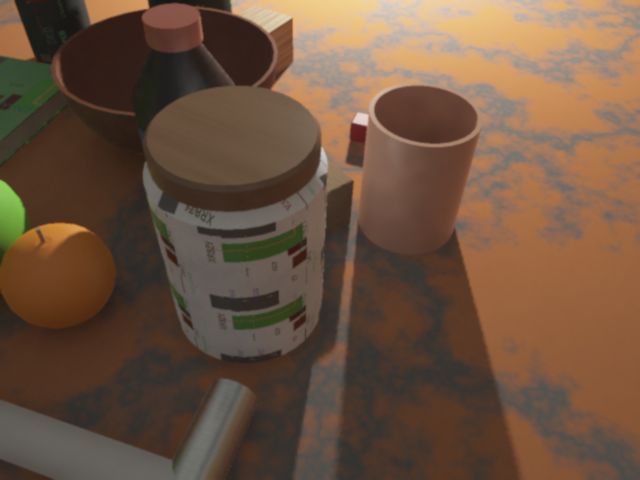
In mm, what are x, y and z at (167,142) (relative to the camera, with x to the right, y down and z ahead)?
(-67, -43, 249)

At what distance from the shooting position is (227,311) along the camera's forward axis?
0.927 feet

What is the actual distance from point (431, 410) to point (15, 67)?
466 mm

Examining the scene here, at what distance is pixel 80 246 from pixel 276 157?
140mm

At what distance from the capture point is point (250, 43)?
0.481 meters

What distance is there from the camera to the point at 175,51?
0.972ft

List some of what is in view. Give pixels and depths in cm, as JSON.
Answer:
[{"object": "block", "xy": [359, 128], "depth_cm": 46.4}]

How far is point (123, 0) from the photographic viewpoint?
65.5 centimetres

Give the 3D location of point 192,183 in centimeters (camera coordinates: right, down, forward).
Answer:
(-5.2, -2.3, 23.1)

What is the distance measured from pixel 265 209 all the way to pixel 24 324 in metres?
0.192

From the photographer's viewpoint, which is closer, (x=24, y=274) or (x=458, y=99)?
(x=24, y=274)

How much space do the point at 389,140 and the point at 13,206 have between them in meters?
0.226

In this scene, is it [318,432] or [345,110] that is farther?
[345,110]

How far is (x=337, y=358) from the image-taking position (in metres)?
0.327

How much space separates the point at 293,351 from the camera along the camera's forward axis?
330 millimetres

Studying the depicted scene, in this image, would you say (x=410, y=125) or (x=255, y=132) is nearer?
(x=255, y=132)

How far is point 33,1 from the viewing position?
0.483 m

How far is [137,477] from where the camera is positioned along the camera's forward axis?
0.828 feet
